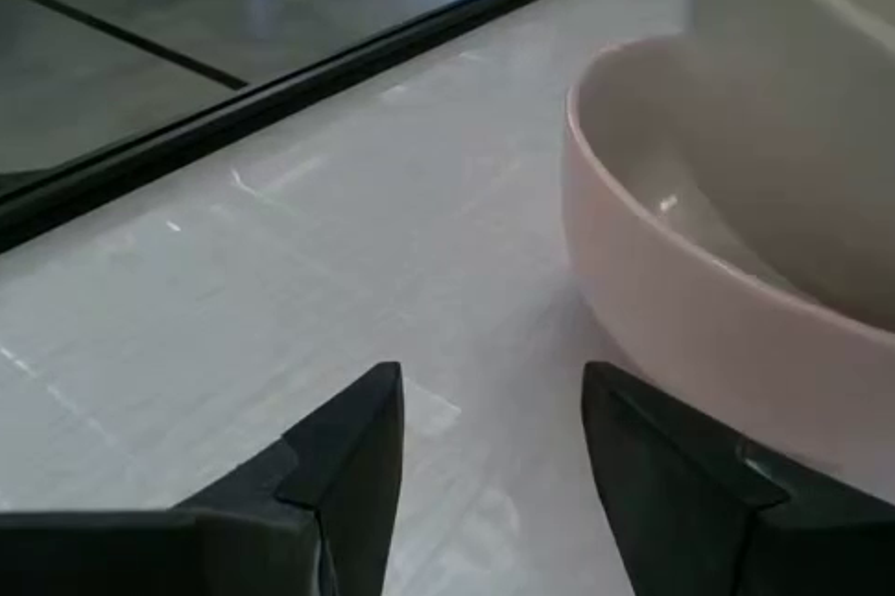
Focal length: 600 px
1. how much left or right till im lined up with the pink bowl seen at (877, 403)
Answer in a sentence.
With respect to the gripper tips, the lateral displacement of the pink bowl seen at (877, 403) is 3.8 inches to the right.
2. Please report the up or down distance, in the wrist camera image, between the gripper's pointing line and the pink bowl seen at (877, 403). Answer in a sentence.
In the wrist camera image, the vertical offset of the pink bowl seen at (877, 403) from the gripper's pointing line is 0.8 inches down.
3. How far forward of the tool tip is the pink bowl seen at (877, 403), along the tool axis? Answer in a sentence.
The gripper's remaining advance to be level with the pink bowl seen at (877, 403) is 1.2 inches.
